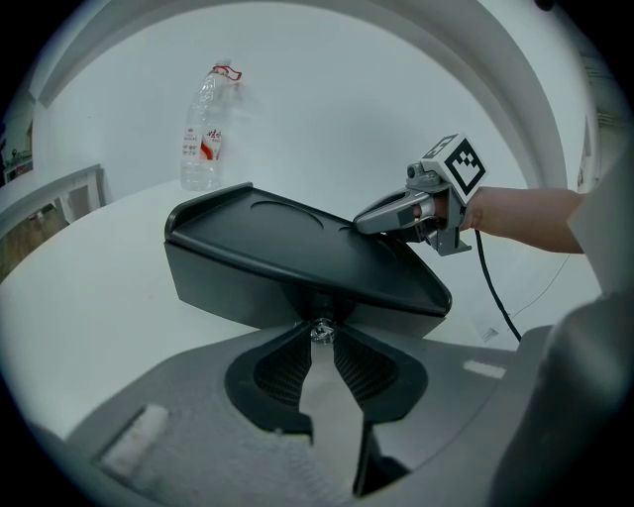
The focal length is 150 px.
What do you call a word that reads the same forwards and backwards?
A palindrome
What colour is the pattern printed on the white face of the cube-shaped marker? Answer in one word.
Black
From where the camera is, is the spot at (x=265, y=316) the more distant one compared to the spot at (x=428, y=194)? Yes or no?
No
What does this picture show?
It shows a person using a handheld gripper device on a black plastic object at a white table, seen from a second gripper's camera.
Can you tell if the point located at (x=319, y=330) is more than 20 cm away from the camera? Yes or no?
No
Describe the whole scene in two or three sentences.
A wide-angle view shows a white table with a large black plastic object on it and a clear bottle standing behind. On the right, a person's arm reaches in with a grey handheld device that touches the black object. Black gripper fingers are visible at the bottom of the view.
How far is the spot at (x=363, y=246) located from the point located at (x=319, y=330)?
10.3 cm
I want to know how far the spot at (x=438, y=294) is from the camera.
13.5 cm
